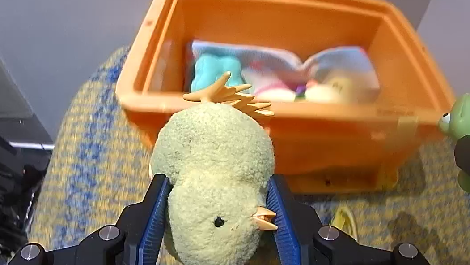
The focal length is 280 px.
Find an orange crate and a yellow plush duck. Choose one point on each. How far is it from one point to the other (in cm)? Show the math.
Orange crate: at (328, 148), depth: about 21.8 cm
Yellow plush duck: at (212, 150), depth: about 10.2 cm
Gap in the image plane: about 9.6 cm
Depth gap = 21.8 - 10.2 = 11.6 cm
Straight-line distance = sqrt(gap in the image plane^2 + depth gap^2) = sqrt(9.6^2 + 11.6^2) = 15.1 cm
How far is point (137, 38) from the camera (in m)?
0.218
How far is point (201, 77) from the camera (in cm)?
31.6
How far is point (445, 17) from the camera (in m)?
0.361
